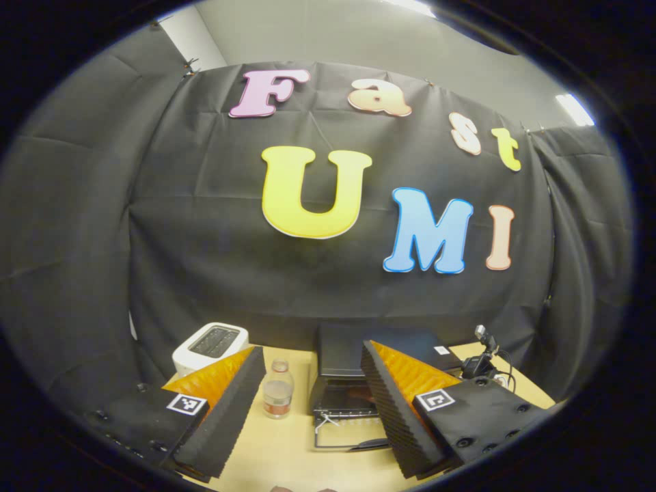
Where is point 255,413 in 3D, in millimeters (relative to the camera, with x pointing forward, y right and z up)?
(354, -161, -456)

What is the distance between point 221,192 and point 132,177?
411 mm

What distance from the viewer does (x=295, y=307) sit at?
70.8cm

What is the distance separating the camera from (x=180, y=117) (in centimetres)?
59.6

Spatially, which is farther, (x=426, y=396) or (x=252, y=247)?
(x=252, y=247)

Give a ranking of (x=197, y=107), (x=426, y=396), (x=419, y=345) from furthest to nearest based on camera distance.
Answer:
(x=197, y=107)
(x=419, y=345)
(x=426, y=396)

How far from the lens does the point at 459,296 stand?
0.749m

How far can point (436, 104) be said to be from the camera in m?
0.668

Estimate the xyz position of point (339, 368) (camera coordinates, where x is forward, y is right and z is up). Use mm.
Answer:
(382, 31, -283)

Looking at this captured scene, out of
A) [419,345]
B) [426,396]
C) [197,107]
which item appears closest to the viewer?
[426,396]

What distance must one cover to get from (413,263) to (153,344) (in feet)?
3.939

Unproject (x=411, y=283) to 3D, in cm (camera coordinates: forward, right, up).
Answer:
(72.8, 30.0, -14.7)

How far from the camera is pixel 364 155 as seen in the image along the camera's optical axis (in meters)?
0.673

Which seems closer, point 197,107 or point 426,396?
point 426,396

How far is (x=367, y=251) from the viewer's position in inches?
27.82

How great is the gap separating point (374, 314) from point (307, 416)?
0.453 metres

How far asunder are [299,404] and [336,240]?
56.4 centimetres

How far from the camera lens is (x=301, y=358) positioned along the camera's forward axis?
2.215 feet

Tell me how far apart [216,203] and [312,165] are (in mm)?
350

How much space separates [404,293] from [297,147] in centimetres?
67.4

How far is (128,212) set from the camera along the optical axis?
0.578 metres

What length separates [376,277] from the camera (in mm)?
717

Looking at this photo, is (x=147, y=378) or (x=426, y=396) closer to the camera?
(x=426, y=396)
